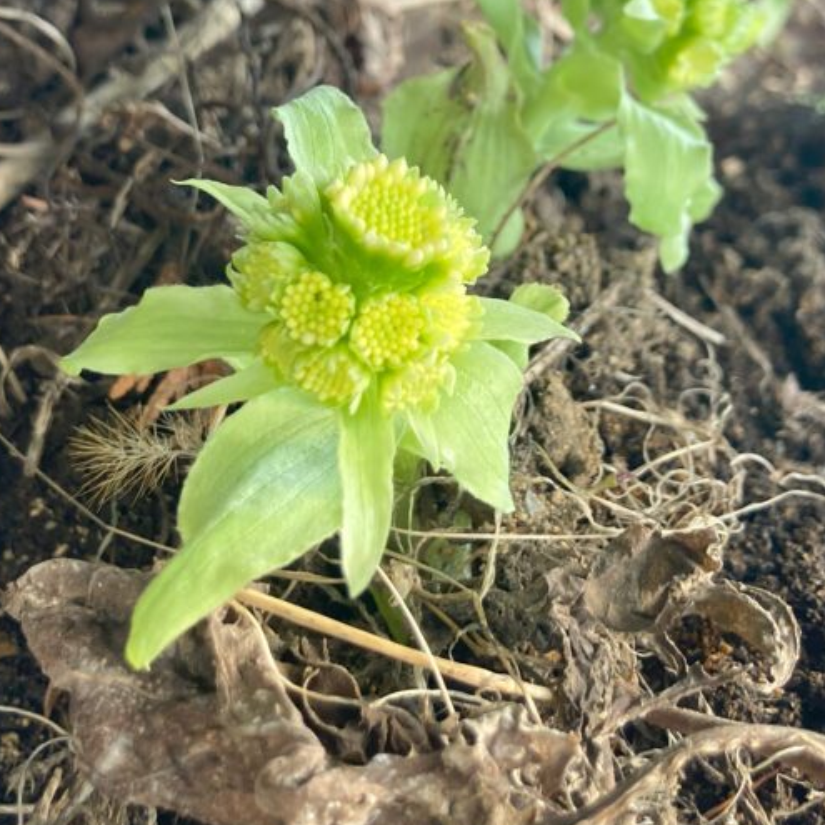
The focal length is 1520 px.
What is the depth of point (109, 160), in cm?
35.9
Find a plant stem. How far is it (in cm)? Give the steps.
Location: (399, 650)
Edge pixels: (240, 595), (552, 702)
Size in the image = √((552 − 240)² + (702 − 595)²) = 330 px
Physical size ≈ 5.7 cm
Depth = focal length × physical size / size in the image = 1520 × 5.7 / 330 = 26.3 cm
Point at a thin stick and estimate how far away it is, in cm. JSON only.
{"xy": [110, 94], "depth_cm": 37.2}
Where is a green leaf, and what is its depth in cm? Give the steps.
Location: (242, 515)
Edge pixels: (134, 665), (325, 409)
Size in the image = √((325 − 134)² + (665 − 409)²) = 319 px
Physical size ≈ 5.2 cm
Depth = focal length × physical size / size in the image = 1520 × 5.2 / 319 = 24.8 cm
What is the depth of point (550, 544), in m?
0.29
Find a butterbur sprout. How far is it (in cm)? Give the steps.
Location: (325, 364)
Edge pixels: (140, 665), (422, 174)
Size in the image = √((422 − 140)² + (665 − 174)²) = 566 px
Physical size ≈ 9.7 cm
Depth = focal length × physical size / size in the image = 1520 × 9.7 / 566 = 26.0 cm
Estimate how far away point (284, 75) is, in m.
0.38
